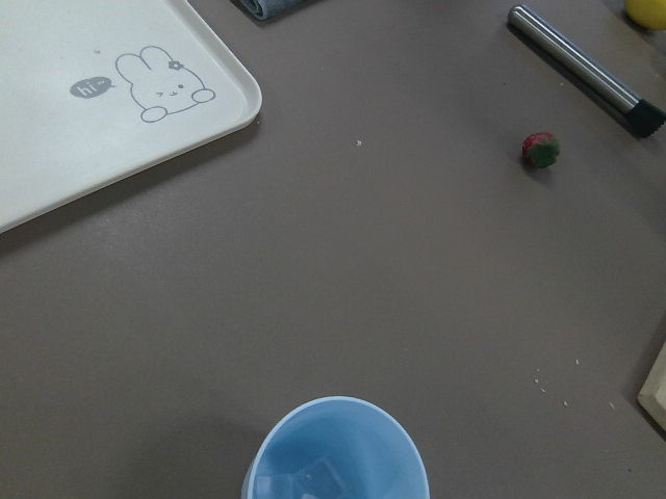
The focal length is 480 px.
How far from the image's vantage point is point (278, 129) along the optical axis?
374 mm

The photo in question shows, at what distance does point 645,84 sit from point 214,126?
54.3cm

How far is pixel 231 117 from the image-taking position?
36.2 centimetres

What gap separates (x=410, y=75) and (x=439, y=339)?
0.256 m

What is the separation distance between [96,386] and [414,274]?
21.6cm

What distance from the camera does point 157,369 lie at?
10.60 inches

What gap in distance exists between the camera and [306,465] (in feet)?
0.853

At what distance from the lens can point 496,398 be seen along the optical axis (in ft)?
1.084

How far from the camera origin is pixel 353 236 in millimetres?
352

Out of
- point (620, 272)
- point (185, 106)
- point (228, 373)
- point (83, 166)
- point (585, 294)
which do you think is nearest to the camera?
point (228, 373)

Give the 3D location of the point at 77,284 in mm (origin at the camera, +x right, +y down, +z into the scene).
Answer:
(-146, 18, 276)

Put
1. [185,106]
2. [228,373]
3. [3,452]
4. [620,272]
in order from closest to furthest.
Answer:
[3,452]
[228,373]
[185,106]
[620,272]

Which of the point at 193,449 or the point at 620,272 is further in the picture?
the point at 620,272

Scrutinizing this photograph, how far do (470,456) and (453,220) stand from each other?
0.177 m

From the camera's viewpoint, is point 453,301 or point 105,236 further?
point 453,301

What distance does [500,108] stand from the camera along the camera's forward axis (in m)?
0.477

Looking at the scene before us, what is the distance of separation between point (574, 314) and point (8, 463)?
0.386 metres

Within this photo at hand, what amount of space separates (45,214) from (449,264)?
27.4 cm

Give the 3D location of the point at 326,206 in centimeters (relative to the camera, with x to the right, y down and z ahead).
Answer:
(-0.5, -3.4, 35.6)

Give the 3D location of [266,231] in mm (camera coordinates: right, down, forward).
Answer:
(-46, -14, 331)

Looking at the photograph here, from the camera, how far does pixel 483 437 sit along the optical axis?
12.37 inches

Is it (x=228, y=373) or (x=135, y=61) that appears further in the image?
(x=135, y=61)

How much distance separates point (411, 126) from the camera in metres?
0.424
